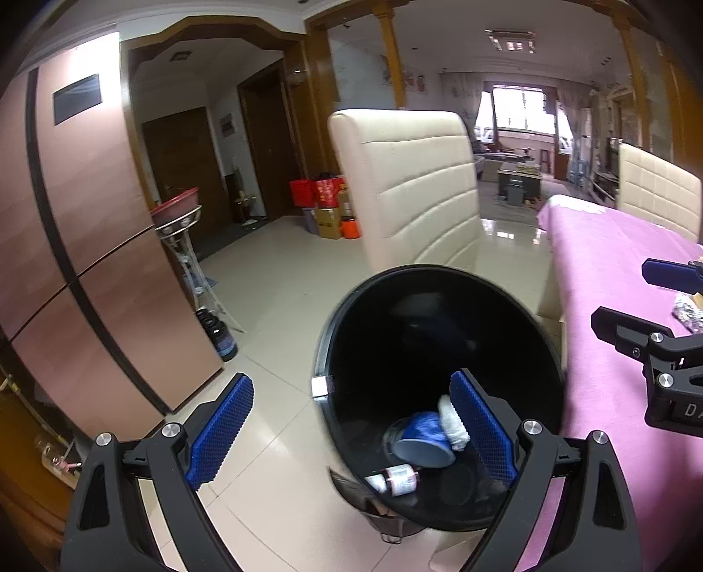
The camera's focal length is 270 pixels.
Question: Q: distance between the point at column 126, row 244 and the point at column 185, row 386 (millimetres)?
Answer: 704 mm

Question: What's farther from the viewpoint: the point at column 453, row 474 or the point at column 185, row 386?
Answer: The point at column 185, row 386

Question: Give me the depth of the point at column 429, row 207. In millimetres, please.
Answer: 430 mm

Question: Distance from the point at column 216, row 252 to the point at column 507, row 184 (millimetres)?
Answer: 3594 mm

